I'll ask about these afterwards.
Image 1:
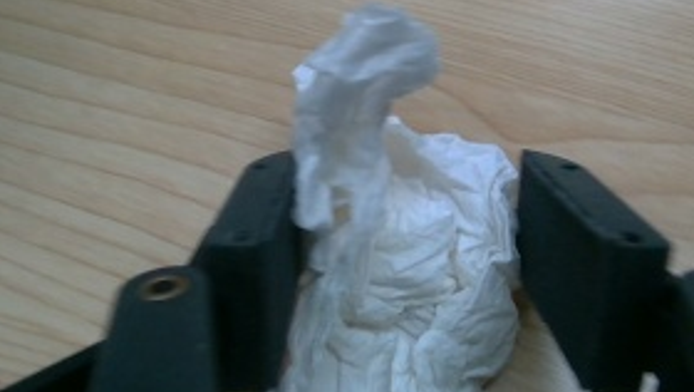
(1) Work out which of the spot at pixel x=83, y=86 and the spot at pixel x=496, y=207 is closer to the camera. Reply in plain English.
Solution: Closer: the spot at pixel x=496, y=207
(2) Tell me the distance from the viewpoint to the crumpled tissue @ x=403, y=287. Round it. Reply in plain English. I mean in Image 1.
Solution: It's roughly 9 cm from the lens.
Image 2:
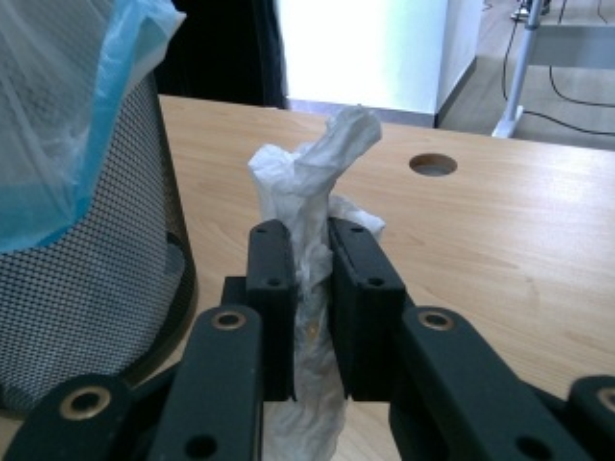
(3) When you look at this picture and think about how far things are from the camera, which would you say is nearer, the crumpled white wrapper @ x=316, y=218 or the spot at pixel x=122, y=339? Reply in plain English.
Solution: Closer: the crumpled white wrapper @ x=316, y=218
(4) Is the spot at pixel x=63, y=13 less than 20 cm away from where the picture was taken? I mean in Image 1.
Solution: yes
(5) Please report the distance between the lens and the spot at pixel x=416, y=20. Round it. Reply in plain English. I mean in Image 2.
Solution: Estimated at 160 cm.
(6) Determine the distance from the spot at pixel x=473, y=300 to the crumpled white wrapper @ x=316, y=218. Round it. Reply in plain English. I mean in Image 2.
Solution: It's about 24 cm.
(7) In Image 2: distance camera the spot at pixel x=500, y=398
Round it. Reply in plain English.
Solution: Close to 6 cm.
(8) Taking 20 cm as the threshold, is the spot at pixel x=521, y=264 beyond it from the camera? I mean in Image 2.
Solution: yes
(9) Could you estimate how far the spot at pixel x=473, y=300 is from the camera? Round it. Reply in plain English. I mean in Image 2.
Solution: Roughly 31 cm.
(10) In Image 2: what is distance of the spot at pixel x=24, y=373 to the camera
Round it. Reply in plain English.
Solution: 23 cm.
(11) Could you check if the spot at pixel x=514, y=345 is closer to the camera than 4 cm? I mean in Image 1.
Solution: no
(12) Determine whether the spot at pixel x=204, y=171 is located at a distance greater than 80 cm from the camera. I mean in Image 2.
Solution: no
